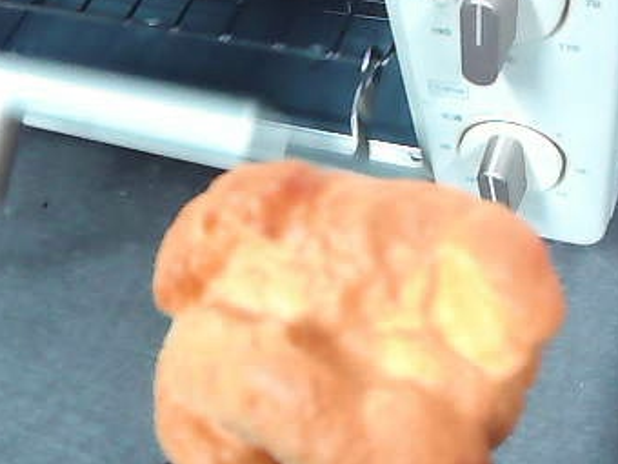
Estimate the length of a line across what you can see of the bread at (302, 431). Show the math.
Real span ≈ 3.9 cm
Opposite edges: (157, 408), (489, 461)
Span in pixels = √((489 - 157)² + (461 - 408)²) = 336 px
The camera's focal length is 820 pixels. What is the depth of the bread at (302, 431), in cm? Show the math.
Distance = focal length · real span / span in pixels = 820 · 3.9 / 336 = 9.5 cm
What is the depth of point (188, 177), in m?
0.417
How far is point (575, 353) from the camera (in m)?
0.325
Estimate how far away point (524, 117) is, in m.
0.260
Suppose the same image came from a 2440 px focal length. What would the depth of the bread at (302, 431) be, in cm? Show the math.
Distance = focal length · real span / span in pixels = 2440 · 3.9 / 336 = 28.3 cm
